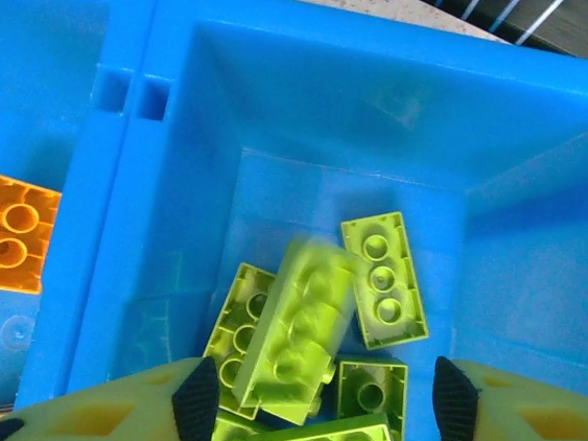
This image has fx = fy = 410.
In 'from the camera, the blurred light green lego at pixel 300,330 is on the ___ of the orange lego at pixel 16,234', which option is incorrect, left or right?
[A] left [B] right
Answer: [A] left
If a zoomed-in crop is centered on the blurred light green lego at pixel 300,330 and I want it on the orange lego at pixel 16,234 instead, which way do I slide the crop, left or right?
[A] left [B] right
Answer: [A] left
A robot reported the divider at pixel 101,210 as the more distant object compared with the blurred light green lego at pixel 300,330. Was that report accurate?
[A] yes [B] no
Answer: [B] no
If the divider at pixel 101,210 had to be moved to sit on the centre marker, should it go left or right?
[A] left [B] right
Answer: [B] right
